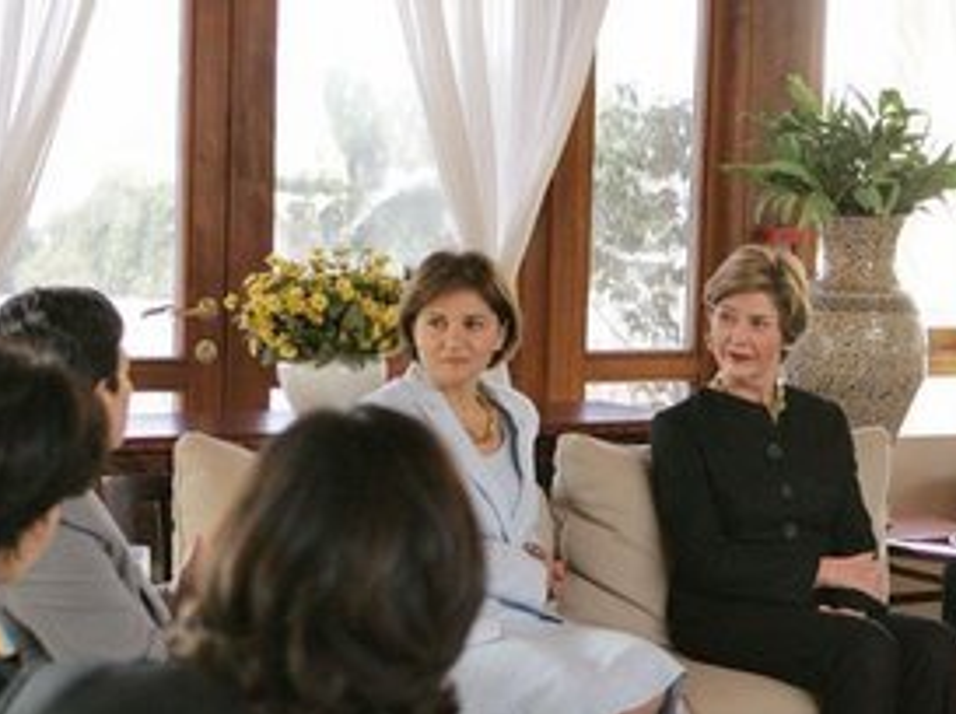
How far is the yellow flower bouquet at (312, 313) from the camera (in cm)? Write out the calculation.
Endpoints: (220, 303), (402, 303)
True span ≈ 39.7 cm
Span in the image = 402 − 220 = 182 px
Focal length ≈ 2810 px
Distance from the camera = focal length × true span ÷ span in the image = 2810 × 39.7 ÷ 182 = 613.0 cm
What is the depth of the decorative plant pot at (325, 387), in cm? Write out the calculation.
Endpoints: (278, 381), (388, 377)
True span ≈ 23.9 cm
Span in the image = √((388 − 278)² + (381 − 377)²) = 110 px
Distance from the camera = focal length × true span ÷ span in the image = 2810 × 23.9 ÷ 110 = 610.5 cm
